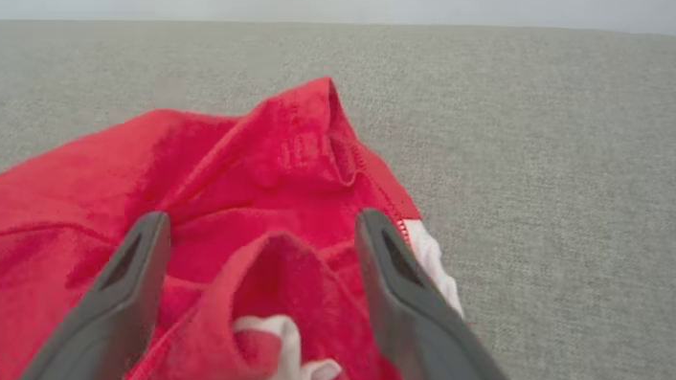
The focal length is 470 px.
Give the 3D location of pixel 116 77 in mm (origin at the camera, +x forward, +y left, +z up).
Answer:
(286, 141, 73)

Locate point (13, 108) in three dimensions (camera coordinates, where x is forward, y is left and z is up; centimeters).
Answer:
(26.4, 19.7, 5.0)

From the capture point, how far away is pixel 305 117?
17.3 cm

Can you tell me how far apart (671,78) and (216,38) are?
27.0 centimetres

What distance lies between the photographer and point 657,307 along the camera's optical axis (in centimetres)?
15.2

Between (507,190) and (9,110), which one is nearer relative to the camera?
(507,190)

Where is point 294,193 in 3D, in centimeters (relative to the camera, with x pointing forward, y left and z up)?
(16.9, 1.6, -0.1)

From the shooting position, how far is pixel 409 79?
265 mm

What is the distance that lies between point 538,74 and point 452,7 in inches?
9.22

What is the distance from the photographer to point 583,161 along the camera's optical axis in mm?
204

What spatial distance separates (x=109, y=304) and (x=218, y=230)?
0.09 metres

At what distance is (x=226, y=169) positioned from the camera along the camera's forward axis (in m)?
0.17

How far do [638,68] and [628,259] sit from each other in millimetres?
148

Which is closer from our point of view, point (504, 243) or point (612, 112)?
point (504, 243)

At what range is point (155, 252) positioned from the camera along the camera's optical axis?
9.6 cm

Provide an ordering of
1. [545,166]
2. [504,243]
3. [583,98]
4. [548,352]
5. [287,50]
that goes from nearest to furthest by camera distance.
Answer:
1. [548,352]
2. [504,243]
3. [545,166]
4. [583,98]
5. [287,50]

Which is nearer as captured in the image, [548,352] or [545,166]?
[548,352]

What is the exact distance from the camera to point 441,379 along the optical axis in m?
0.07

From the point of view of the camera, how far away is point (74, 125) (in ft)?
0.80

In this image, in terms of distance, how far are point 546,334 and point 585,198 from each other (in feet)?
0.21

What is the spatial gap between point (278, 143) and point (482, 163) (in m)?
0.09

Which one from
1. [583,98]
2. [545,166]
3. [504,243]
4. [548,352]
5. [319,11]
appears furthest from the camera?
[319,11]

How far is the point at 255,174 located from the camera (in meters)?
0.17
